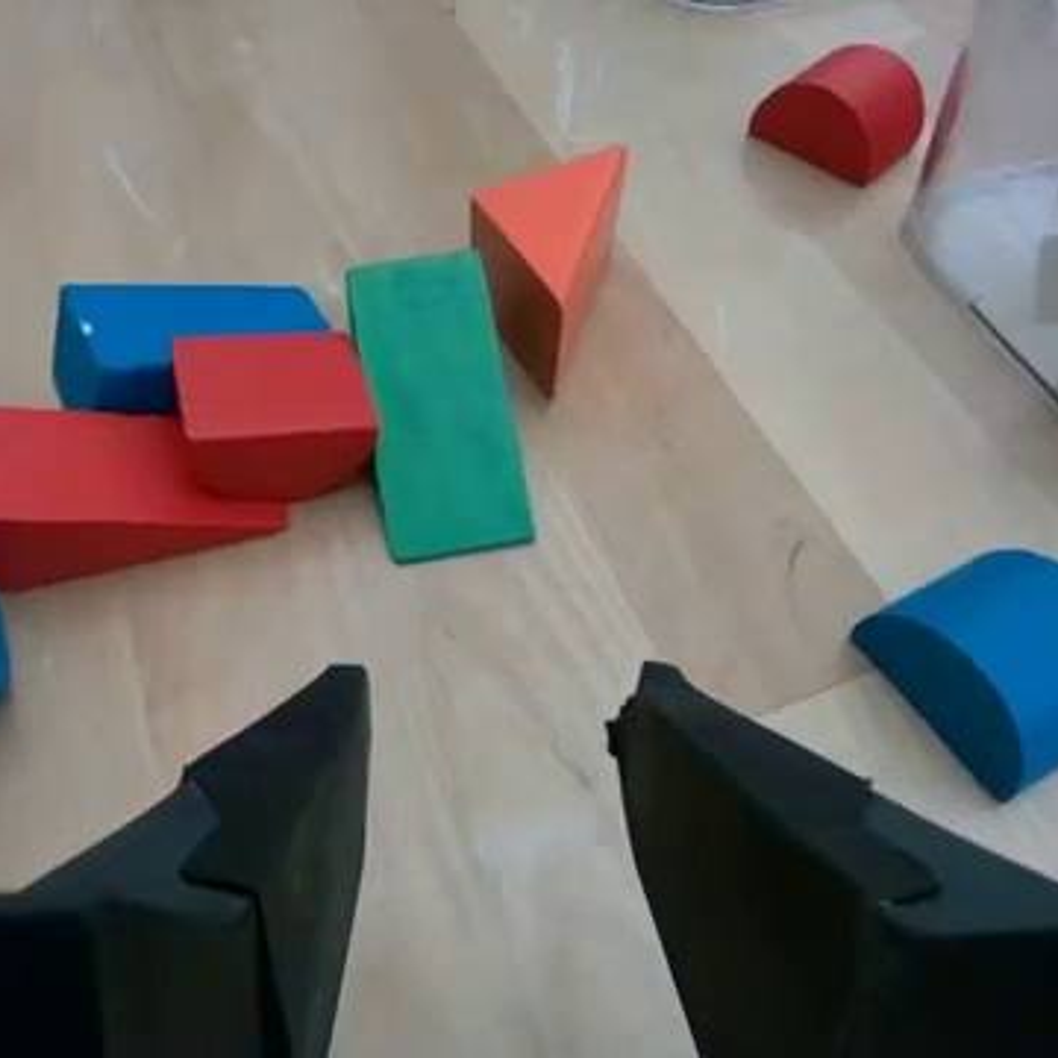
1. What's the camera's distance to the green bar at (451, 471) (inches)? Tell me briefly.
Measured from the camera, the green bar at (451, 471) is 7.7in away.
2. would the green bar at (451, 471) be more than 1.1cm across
Yes
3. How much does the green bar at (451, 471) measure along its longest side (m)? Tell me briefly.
The maximum extent of the green bar at (451, 471) is roughly 0.064m.
